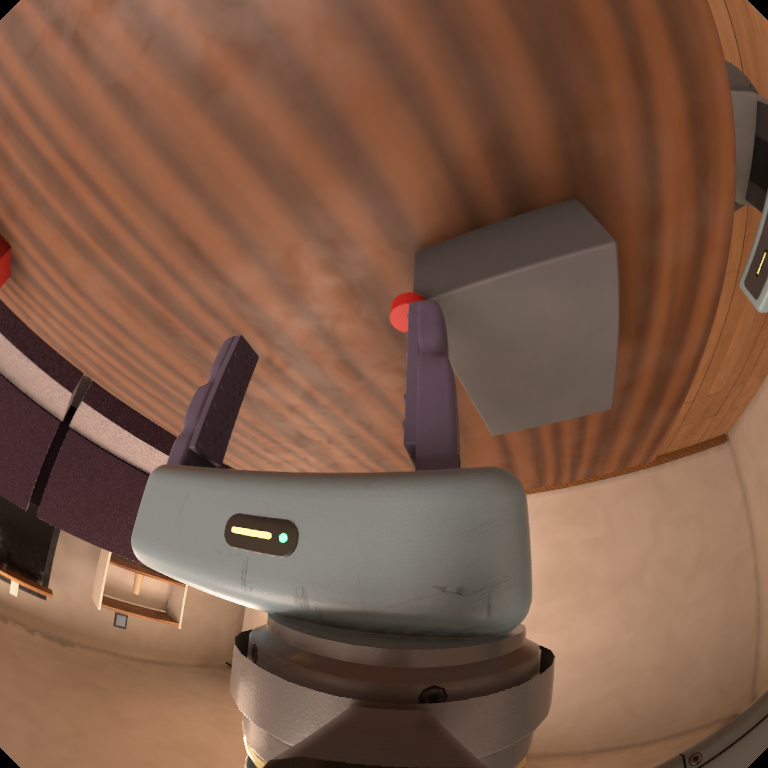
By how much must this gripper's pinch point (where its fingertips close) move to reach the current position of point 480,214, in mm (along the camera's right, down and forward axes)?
(36, -57, 18)

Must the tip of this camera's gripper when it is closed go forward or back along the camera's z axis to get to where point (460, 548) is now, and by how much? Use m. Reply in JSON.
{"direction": "back", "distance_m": 0.069}

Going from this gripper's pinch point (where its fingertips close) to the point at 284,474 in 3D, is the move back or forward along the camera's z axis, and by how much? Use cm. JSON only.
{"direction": "back", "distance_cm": 4.9}

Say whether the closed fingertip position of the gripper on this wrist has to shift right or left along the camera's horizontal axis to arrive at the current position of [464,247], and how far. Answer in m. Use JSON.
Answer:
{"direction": "right", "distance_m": 0.027}

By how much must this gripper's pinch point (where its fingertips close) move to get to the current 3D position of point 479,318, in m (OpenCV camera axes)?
(0.031, -0.004, 0.015)

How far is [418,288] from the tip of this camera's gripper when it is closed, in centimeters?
2.6

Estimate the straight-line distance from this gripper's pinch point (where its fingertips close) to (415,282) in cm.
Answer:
3.2

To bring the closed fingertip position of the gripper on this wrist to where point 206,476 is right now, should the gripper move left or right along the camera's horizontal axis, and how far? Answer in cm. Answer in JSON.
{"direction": "left", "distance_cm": 5.5}

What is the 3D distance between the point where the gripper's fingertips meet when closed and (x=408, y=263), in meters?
0.062

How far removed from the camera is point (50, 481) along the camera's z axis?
3.180 feet

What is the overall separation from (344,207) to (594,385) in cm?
16.8

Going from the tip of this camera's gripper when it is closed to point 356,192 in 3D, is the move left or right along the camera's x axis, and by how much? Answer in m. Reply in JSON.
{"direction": "left", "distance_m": 0.023}

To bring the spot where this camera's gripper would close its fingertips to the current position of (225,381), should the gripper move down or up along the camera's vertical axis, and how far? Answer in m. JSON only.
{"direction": "down", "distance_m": 0.023}

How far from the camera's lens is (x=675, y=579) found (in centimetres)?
146.0

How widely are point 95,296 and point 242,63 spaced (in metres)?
0.229

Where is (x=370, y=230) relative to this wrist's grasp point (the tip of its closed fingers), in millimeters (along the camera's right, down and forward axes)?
(-17, -53, 32)

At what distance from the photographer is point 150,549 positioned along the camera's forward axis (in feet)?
0.198

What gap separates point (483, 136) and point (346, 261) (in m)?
0.096

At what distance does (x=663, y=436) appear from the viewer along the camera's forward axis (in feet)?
0.950

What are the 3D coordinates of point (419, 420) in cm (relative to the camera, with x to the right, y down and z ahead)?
(0.9, 0.9, 7.9)
